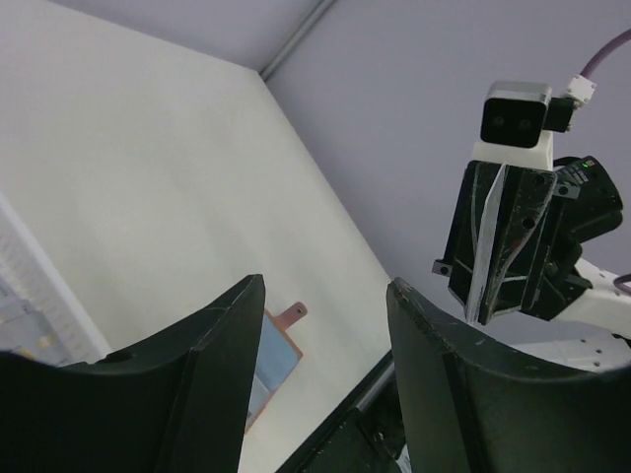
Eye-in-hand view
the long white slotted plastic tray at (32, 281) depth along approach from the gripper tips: 0.097 m.
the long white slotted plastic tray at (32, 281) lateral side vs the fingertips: Left.
